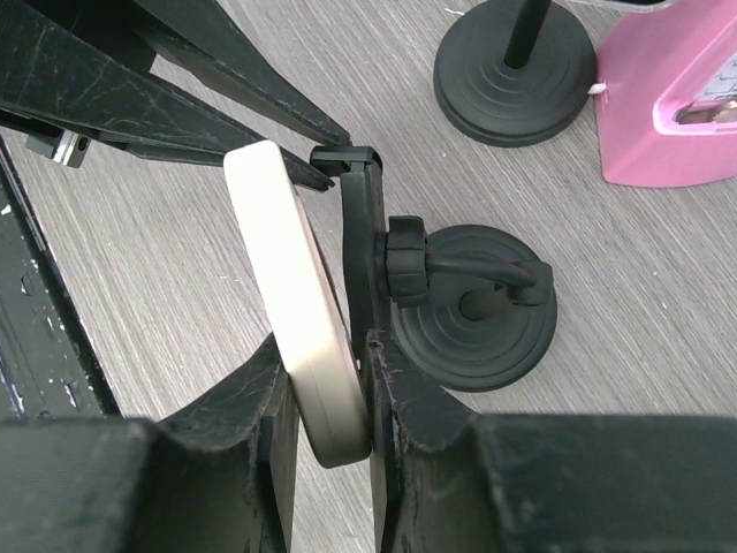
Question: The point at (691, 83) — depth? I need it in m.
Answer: The camera is 0.270 meters from the point at (691, 83).

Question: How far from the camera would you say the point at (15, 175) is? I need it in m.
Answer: 0.408 meters, roughly.

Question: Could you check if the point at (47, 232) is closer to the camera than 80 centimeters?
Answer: Yes

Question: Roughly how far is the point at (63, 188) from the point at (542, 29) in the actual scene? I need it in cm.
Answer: Looks like 38.9 centimeters.

